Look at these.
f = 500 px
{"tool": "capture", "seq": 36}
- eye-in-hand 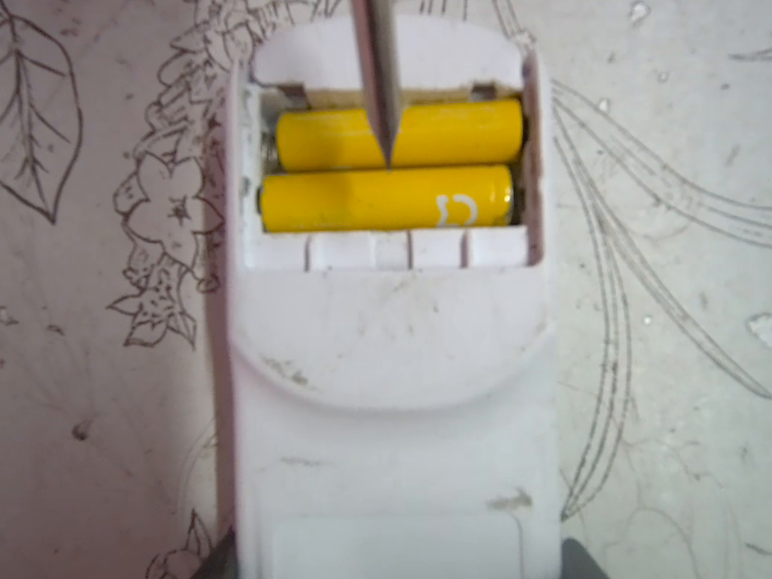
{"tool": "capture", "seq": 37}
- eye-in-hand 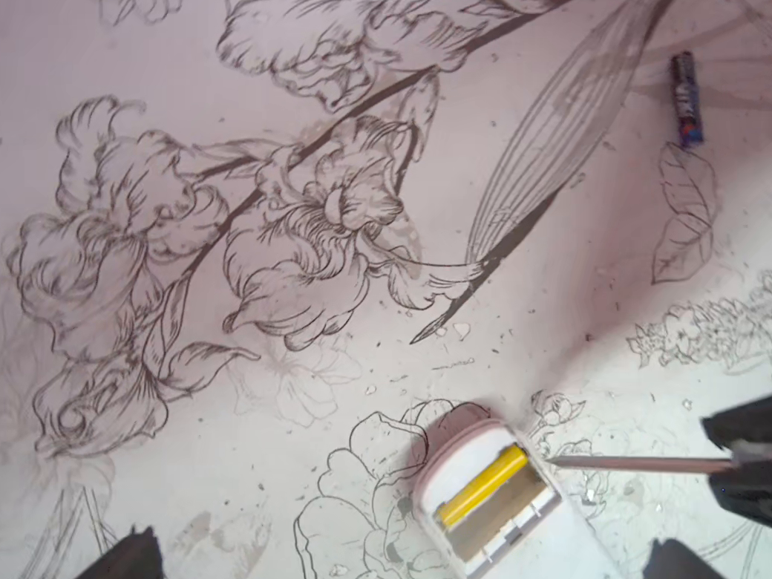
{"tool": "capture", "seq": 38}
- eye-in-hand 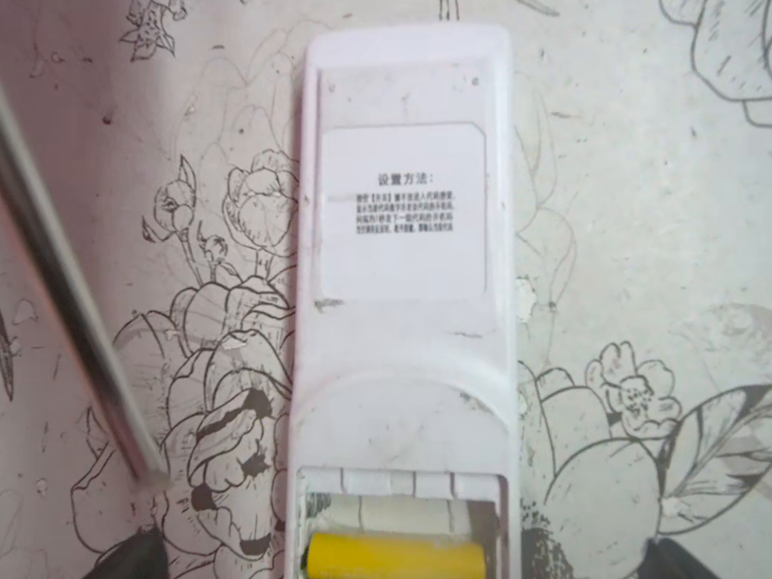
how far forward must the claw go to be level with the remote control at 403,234 Approx. 5.7 centimetres.
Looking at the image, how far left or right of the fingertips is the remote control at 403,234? 0.2 centimetres right.
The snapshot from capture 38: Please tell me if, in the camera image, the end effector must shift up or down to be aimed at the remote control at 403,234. Up.
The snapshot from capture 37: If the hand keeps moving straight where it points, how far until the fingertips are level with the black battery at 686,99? Approx. 18.8 centimetres.
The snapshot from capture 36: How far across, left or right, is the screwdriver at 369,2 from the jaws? 0.3 centimetres left.
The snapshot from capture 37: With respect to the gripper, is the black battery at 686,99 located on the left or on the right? Right.
